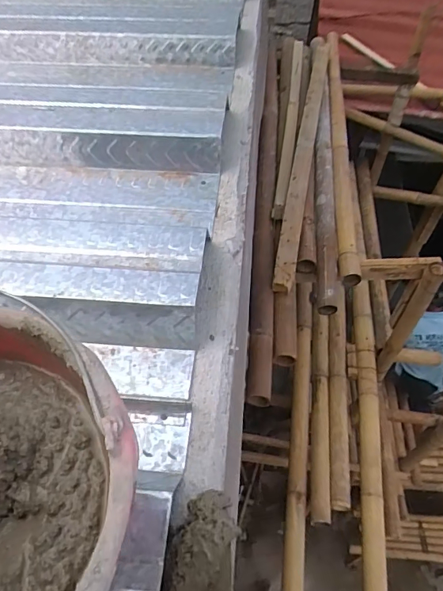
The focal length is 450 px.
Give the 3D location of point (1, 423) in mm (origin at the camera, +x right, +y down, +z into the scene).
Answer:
(-147, 85, 299)

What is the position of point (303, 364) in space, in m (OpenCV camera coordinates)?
(0.305, 0.255, 1.662)

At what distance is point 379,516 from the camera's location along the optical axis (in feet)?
4.401

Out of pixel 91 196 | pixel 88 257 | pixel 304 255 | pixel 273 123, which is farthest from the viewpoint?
pixel 273 123

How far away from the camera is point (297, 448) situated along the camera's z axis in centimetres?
146.7

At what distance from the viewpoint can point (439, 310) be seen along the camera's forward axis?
94.26 inches

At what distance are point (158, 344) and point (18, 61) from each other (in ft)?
2.481

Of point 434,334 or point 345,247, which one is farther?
point 434,334

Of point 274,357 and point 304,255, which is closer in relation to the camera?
point 274,357

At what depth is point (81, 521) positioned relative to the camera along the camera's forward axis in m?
0.266

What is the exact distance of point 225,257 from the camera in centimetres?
61.6

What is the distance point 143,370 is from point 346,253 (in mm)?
871

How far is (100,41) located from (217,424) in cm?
79.6

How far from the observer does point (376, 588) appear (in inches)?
48.41

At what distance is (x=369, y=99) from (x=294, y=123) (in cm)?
62.1

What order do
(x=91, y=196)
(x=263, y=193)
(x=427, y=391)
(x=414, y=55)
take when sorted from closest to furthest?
(x=91, y=196) → (x=263, y=193) → (x=414, y=55) → (x=427, y=391)

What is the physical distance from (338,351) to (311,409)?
241mm

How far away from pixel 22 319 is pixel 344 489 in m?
1.299

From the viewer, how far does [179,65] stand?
88.7 centimetres

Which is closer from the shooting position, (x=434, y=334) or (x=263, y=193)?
(x=263, y=193)

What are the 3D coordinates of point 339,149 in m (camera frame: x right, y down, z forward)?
(0.392, -0.484, 1.482)

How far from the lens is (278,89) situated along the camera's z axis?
1723mm

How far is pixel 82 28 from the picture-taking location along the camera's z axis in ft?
3.043
